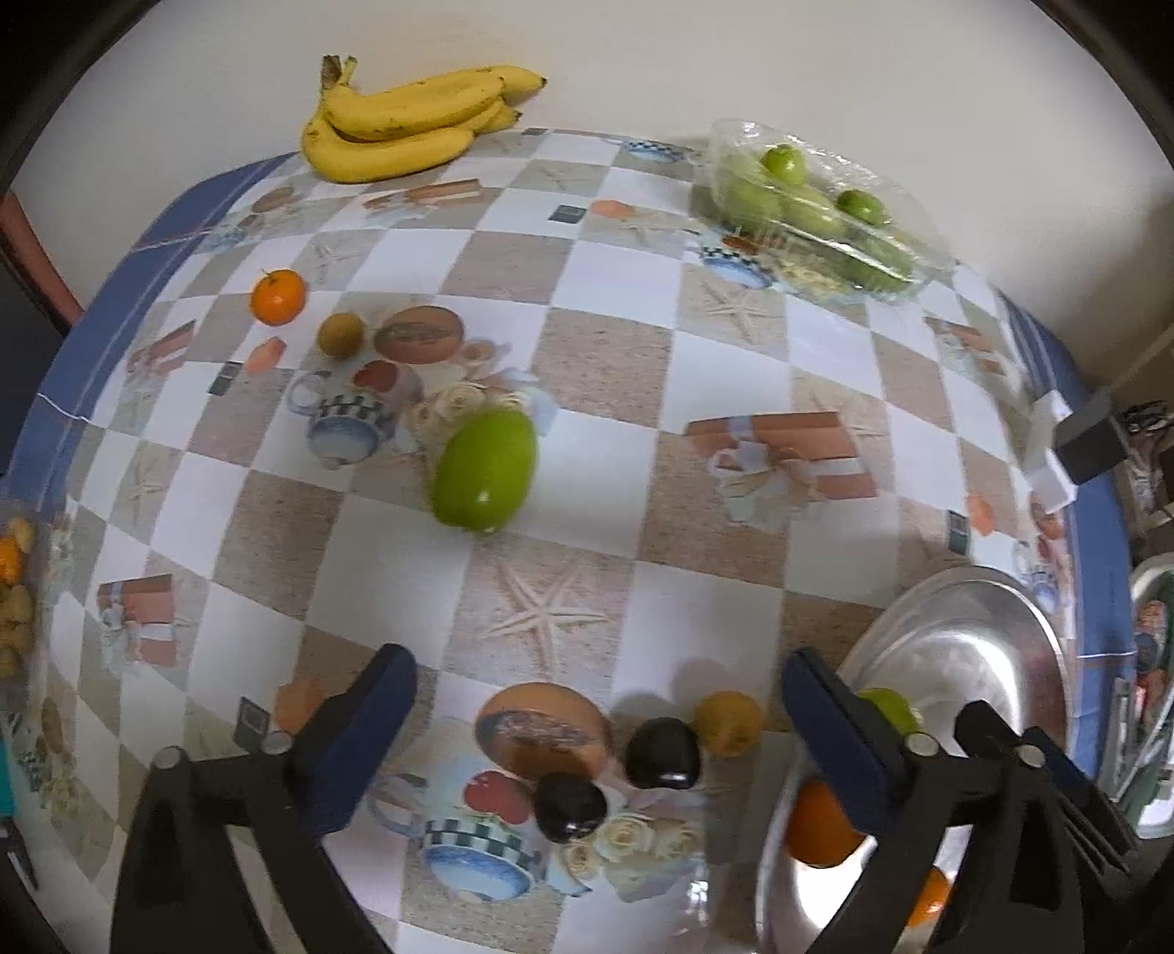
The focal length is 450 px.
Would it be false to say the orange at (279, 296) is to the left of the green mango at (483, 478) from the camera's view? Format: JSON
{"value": "no"}
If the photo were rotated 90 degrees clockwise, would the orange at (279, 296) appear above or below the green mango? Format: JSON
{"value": "above"}
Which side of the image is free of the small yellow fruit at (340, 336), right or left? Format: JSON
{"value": "right"}
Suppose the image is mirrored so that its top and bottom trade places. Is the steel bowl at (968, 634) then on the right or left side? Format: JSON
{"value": "right"}
